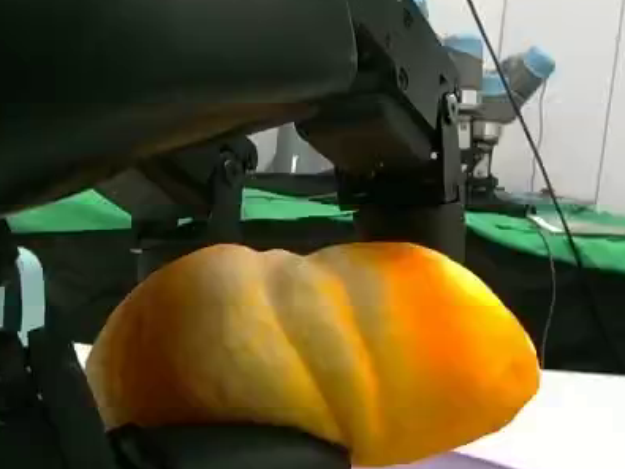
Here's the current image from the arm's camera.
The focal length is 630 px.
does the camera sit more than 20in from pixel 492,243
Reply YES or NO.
YES
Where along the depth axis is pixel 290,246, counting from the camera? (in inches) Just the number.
30.4
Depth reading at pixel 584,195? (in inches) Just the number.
78.4
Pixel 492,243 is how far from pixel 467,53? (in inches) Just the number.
20.0
